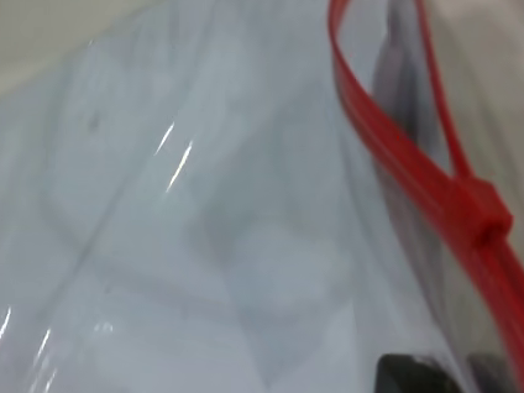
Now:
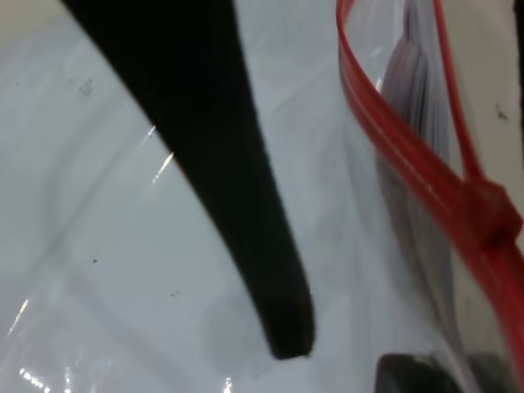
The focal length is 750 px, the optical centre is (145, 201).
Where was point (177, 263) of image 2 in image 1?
[187, 278]
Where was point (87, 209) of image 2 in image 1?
[99, 236]
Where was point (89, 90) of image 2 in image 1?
[95, 123]
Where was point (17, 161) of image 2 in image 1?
[33, 198]
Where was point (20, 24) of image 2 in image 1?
[28, 69]
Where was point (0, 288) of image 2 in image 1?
[24, 320]
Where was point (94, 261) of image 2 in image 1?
[109, 284]
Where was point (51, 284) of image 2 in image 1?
[70, 312]
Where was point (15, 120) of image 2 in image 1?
[29, 159]
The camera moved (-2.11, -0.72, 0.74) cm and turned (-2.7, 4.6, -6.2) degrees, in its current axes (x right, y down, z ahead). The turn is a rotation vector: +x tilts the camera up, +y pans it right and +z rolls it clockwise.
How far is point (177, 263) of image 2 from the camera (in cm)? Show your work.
In image 1: (187, 278)
Lens distortion: small
With the camera's turn undone = (187, 278) rotated by (2.7, -4.6, 6.2) degrees = (120, 243)
Disparity in x = 120 - 177 = -57 px
Pixels from centre = 120 - 145 = -25 px
Depth = (focal length * move right - pixels from centre * move ahead) / disparity = (750 * (-2.11) - (-25) * 0.74) / (-57) = (-1582.5 - (-18.5)) / (-57) = -1564 / (-57) = 27.4 cm
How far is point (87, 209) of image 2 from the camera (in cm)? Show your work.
In image 1: (99, 236)
Lens distortion: small
With the camera's turn undone = (99, 236) rotated by (2.7, -4.6, 6.2) degrees = (37, 192)
Disparity in x = 37 - 87 = -50 px
Pixels from centre = 37 - 145 = -108 px
Depth = (focal length * move right - pixels from centre * move ahead) / disparity = (750 * (-2.11) - (-108) * 0.74) / (-50) = (-1582.5 - (-79.92)) / (-50) = -1502.58 / (-50) = 30.1 cm
